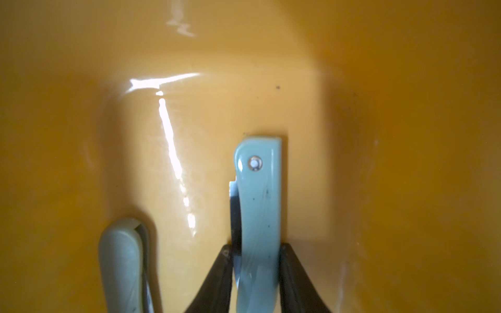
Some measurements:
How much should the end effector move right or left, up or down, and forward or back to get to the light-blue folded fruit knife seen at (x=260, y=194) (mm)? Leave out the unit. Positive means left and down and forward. [-3, -37, 2]
